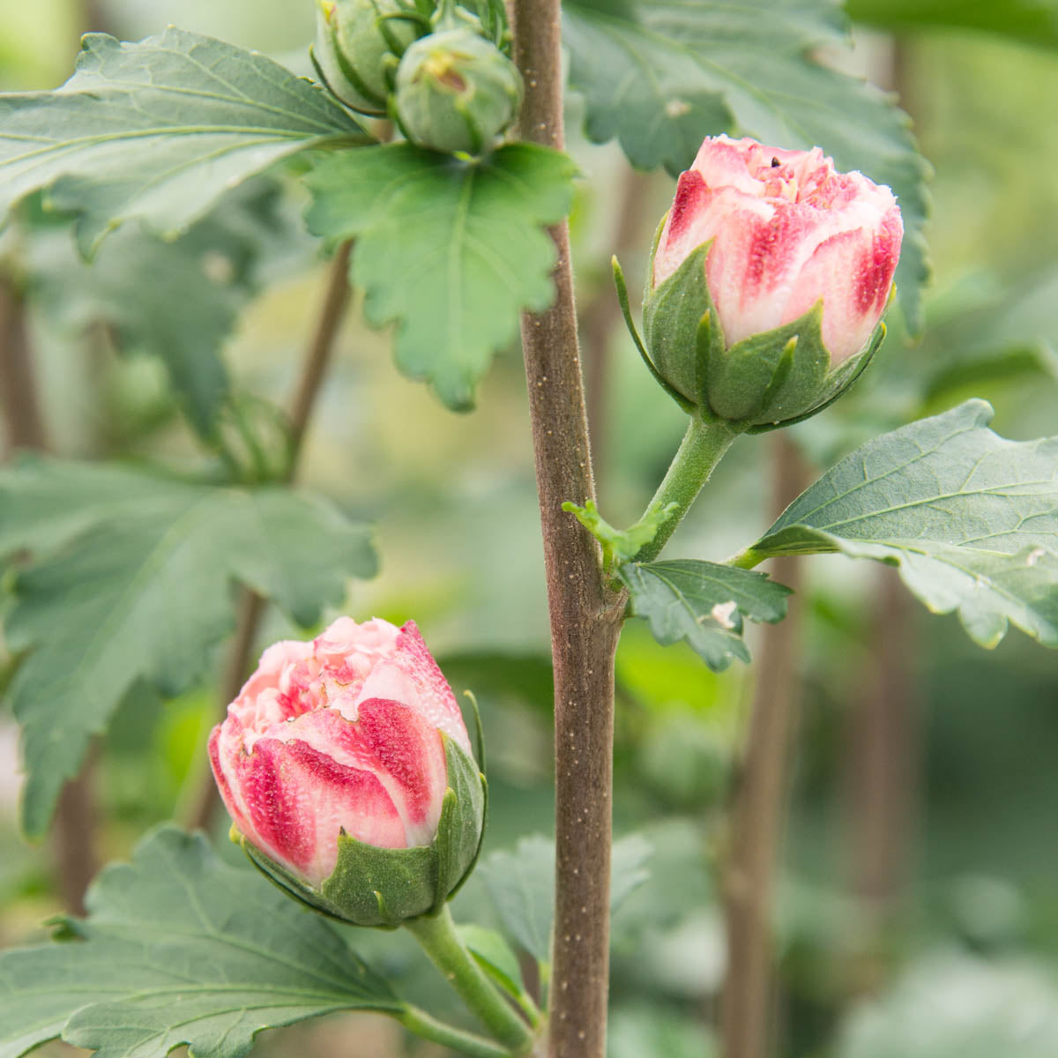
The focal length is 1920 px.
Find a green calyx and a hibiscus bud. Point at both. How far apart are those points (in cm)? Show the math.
Green calyx: pixel (742, 365), depth ≈ 25.4 cm
Hibiscus bud: pixel (353, 773), depth ≈ 25.4 cm
Difference in the image plane ≈ 7.5 cm
Depth difference = 25.4 - 25.4 = 0.0 cm
Distance = sqrt(difference in the image plane^2 + depth difference^2) = sqrt(7.5^2 + 0.0^2) = 7.5 cm
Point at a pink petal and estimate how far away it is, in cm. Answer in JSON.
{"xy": [385, 756], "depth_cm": 25.5}
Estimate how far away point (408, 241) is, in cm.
23.7
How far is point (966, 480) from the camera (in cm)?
27.0
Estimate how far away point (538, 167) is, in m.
0.245
